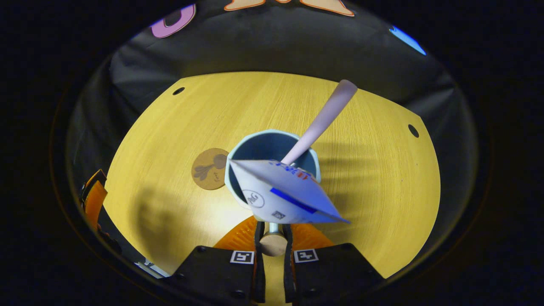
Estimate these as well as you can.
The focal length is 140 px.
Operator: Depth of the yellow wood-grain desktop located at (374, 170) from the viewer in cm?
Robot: 20.3
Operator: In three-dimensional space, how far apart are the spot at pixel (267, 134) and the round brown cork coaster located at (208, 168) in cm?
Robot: 14.8
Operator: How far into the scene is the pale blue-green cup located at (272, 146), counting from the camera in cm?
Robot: 13.0
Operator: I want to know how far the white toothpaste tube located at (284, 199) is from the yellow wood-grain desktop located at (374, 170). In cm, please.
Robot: 23.3
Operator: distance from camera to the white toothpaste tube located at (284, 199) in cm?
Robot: 6.2
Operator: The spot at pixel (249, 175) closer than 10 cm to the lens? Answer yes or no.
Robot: Yes.
